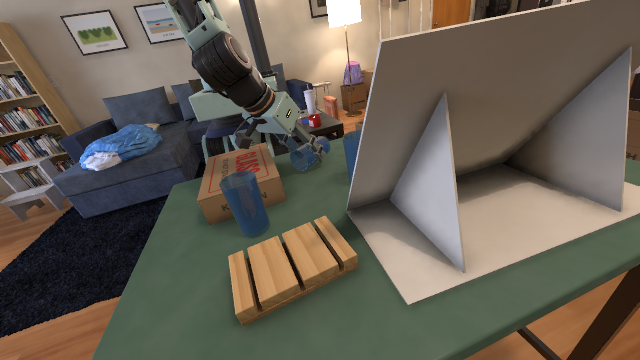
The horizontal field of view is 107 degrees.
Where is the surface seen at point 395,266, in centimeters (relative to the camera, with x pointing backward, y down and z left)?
(-31.3, 11.4, -9.9)

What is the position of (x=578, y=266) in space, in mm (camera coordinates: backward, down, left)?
(-275, 100, -299)

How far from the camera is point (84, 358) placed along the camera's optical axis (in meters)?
1.084

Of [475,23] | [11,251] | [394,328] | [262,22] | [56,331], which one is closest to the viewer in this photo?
[475,23]

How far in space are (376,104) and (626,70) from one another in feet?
1.074

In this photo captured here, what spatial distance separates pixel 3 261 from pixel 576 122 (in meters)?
3.319

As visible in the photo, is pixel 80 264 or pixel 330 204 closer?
pixel 330 204

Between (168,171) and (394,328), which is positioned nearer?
(394,328)

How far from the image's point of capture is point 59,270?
64.93 inches

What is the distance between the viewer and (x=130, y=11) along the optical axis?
9.299 ft

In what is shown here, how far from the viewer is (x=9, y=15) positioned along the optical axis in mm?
2557

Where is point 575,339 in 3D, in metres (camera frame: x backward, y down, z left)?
(-0.845, 0.567, -0.909)

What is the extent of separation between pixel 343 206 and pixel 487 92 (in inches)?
10.84

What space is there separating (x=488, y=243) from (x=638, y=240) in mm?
166

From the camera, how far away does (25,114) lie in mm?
2732

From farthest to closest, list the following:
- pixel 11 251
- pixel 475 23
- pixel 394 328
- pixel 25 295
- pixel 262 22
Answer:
pixel 262 22, pixel 11 251, pixel 25 295, pixel 394 328, pixel 475 23

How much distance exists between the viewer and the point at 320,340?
9.95 inches

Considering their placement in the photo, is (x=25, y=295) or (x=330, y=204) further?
(x=25, y=295)

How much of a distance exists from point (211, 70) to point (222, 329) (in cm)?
35.8

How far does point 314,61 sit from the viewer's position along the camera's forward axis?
371.2cm

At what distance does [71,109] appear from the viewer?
119.95 inches

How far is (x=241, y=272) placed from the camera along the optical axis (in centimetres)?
31.7

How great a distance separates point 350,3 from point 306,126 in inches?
76.95
